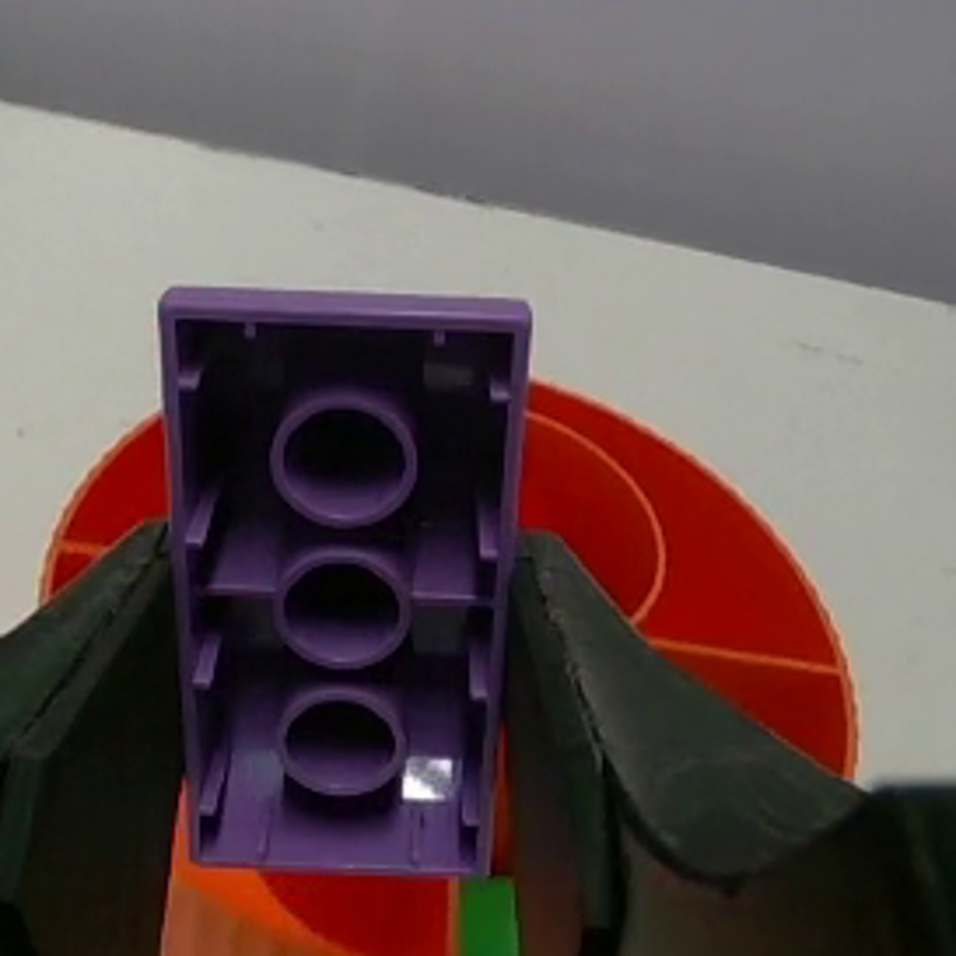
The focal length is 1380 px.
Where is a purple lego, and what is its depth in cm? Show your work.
Pixel: (341, 421)
Edge pixels: (175, 577), (504, 587)
Apparent size = sqrt((504 - 175)**2 + (587 - 577)**2) = 329 px
Real size ~ 3.0 cm
Distance = focal length * real size / apparent size = 1380 * 3.0 / 329 = 12.6 cm
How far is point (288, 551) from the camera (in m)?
0.130
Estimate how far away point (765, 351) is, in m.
0.506
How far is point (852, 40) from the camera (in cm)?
55.2
